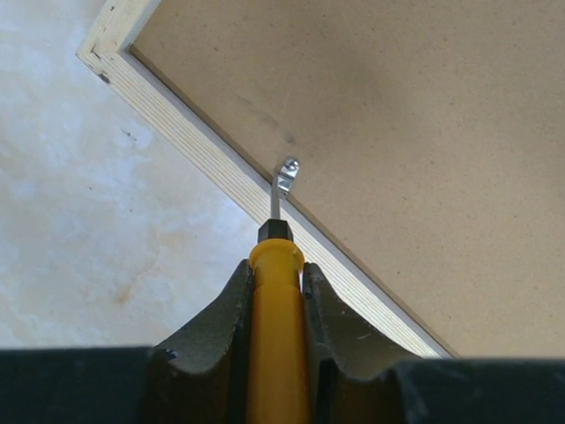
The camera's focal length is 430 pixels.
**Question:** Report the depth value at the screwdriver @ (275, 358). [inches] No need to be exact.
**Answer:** 4 inches from the camera.

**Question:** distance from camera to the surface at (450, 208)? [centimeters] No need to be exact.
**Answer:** Maybe 20 centimeters.

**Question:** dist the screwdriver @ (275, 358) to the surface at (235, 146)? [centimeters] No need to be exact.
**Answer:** roughly 13 centimeters

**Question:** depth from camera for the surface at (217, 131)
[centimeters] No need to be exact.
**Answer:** That's 21 centimeters.

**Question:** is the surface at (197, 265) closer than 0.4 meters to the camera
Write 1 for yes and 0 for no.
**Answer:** 1

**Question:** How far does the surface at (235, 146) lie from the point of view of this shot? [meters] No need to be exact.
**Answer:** 0.21 meters from the camera.

